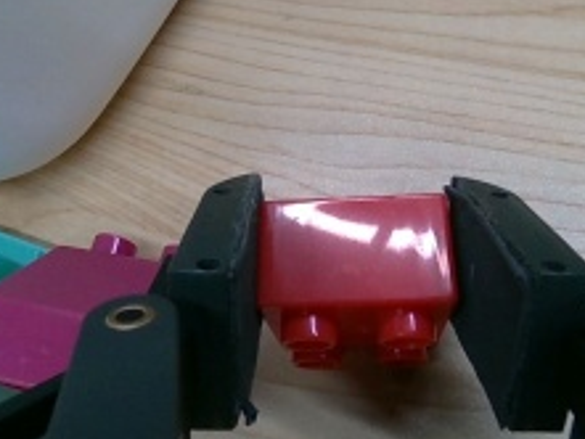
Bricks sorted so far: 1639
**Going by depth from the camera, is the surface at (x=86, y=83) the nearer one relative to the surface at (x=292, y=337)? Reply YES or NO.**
NO

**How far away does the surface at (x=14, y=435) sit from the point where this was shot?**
6.8 cm

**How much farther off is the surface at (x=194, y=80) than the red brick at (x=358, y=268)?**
6.1 cm

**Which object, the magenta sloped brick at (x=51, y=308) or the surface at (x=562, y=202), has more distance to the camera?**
the surface at (x=562, y=202)

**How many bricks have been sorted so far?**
A total of 1639 bricks have been sorted so far.

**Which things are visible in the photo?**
The photo shows a red toy brick, a magenta toy brick, dark gripper fingers, a teal object, a whitish rounded object and a wood-grain surface.

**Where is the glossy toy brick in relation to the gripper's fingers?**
Between the two fingers

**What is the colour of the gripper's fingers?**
Black or dark grey

